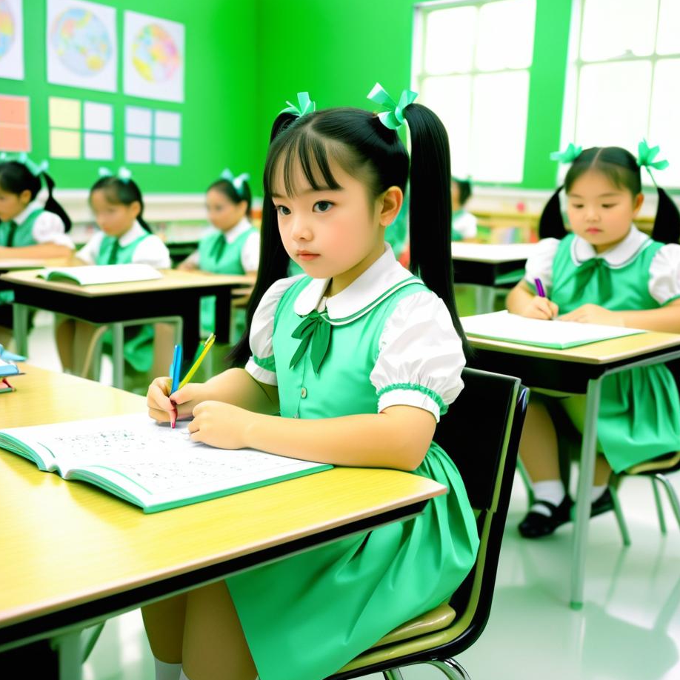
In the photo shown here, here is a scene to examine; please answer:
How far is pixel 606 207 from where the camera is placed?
2.28 meters

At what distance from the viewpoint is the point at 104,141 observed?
6125 mm

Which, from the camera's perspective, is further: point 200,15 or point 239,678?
point 200,15

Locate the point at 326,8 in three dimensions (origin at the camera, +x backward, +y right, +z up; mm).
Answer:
(-6869, -120, 2906)

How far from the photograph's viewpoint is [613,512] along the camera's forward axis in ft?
8.01

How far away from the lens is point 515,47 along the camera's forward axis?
5917 mm

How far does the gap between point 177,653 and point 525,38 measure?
18.8 feet

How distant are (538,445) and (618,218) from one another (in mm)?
691

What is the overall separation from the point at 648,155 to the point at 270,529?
6.81 ft

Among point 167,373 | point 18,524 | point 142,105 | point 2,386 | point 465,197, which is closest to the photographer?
point 18,524

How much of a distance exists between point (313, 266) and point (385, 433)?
0.86 ft

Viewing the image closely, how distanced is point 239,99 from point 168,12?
3.45 feet

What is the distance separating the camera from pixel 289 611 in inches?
34.2

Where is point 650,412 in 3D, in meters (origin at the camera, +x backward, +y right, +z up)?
(-2.06, 0.81, -0.19)

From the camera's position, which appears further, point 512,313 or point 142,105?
point 142,105

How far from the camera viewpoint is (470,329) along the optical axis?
193 cm

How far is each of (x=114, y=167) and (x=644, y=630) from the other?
549 centimetres

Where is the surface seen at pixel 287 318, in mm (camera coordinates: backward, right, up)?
(-1189, -80, 33)

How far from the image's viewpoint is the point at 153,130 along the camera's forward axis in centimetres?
647

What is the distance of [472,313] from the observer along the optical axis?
16.1ft

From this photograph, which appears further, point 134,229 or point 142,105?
point 142,105

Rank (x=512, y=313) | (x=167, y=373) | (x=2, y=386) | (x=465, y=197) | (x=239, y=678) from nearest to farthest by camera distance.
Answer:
(x=239, y=678) < (x=2, y=386) < (x=512, y=313) < (x=167, y=373) < (x=465, y=197)

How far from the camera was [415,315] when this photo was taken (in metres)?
1.00
